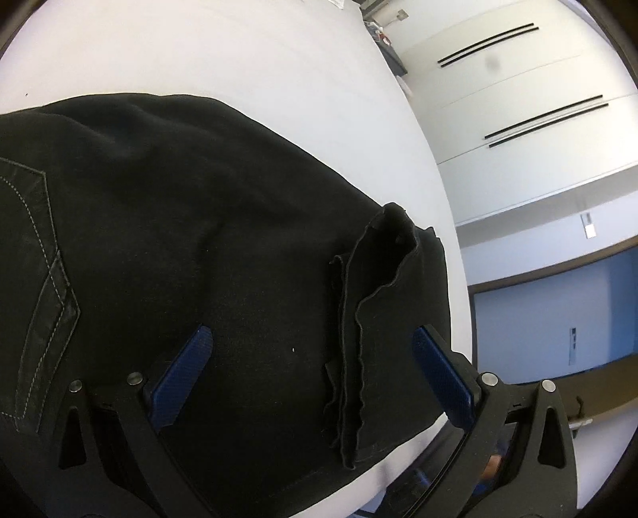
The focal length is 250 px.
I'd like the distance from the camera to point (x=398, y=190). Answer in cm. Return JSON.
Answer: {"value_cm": 32.5}
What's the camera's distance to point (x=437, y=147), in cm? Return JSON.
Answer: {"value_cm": 144.0}
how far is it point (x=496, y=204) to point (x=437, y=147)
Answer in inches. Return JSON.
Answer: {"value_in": 22.5}
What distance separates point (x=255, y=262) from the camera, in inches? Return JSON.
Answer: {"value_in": 5.5}
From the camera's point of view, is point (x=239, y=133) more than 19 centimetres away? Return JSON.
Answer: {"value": false}
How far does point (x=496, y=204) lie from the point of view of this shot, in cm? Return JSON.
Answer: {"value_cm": 121.6}
